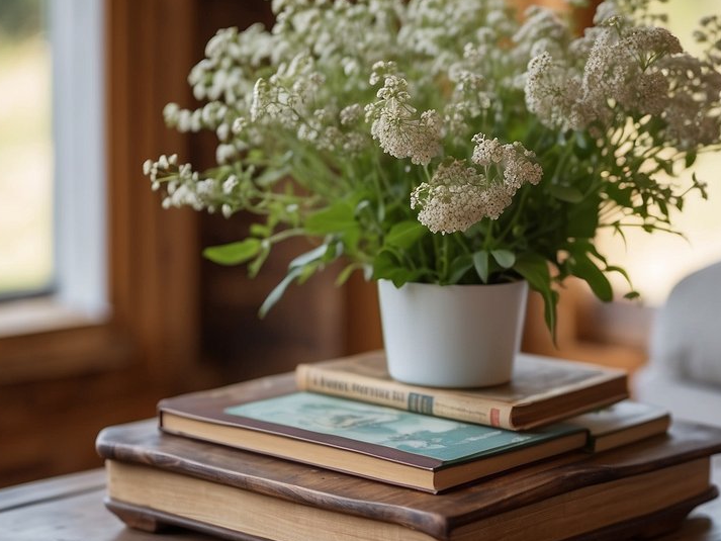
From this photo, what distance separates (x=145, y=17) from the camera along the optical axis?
9.02 feet

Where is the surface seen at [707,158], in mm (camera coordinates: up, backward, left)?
(292, -3380, -901)

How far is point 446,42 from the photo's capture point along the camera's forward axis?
4.56 ft

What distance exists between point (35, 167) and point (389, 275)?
169cm

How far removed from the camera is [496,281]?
129 cm

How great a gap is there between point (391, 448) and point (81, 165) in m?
1.76

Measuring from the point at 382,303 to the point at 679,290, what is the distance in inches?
28.8

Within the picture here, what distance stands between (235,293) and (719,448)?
1.70 metres

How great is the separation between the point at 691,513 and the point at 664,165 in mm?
363

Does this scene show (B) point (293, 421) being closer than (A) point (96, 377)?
Yes

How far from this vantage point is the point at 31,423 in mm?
2583

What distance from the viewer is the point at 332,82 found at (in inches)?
52.3

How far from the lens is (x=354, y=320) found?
2.85 m

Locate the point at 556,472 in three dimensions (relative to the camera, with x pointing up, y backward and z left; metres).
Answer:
(-0.18, -1.18, -0.18)

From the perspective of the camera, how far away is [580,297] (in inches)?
122

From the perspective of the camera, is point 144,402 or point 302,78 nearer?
point 302,78

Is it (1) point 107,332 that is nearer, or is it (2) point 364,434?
(2) point 364,434

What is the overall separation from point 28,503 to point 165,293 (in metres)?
1.47

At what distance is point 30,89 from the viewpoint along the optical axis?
2745 millimetres

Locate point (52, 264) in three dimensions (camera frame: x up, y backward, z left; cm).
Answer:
(1, -283, 66)

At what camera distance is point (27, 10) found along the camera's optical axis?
2729 mm
